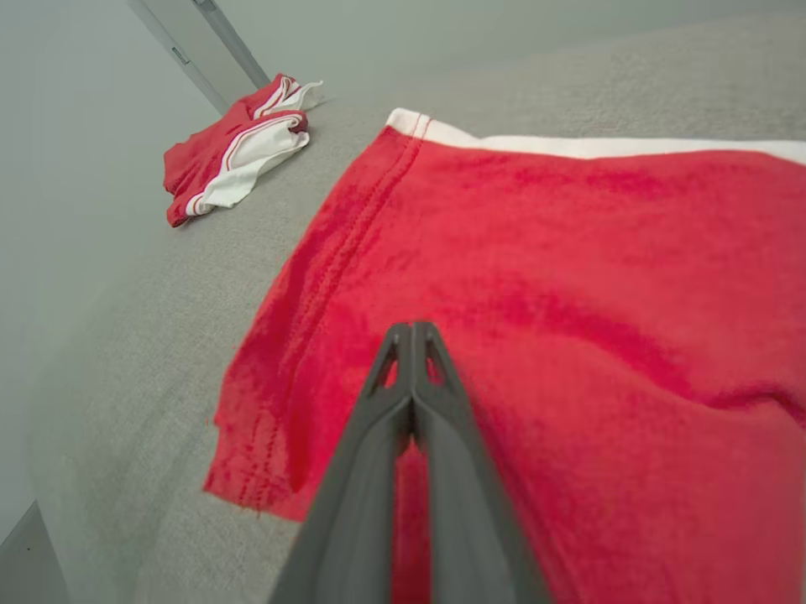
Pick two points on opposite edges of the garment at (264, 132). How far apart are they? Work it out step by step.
True size ≈ 21.1 cm
Edges: (174, 196), (321, 93)
Size in pixels = √((321 - 174)² + (196 - 93)²) = 179 px
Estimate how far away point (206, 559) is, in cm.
17.8
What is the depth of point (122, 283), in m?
0.428
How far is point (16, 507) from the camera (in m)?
0.698
